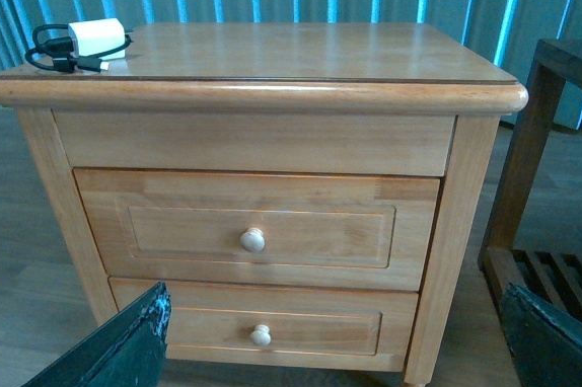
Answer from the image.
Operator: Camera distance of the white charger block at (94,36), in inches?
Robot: 14.9 inches
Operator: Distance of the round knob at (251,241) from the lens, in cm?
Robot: 42.5 centimeters
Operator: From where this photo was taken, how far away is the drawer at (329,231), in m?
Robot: 0.427 meters
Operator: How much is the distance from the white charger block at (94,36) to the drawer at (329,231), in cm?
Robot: 29.7 centimeters
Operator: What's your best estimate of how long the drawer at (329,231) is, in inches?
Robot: 14.5 inches
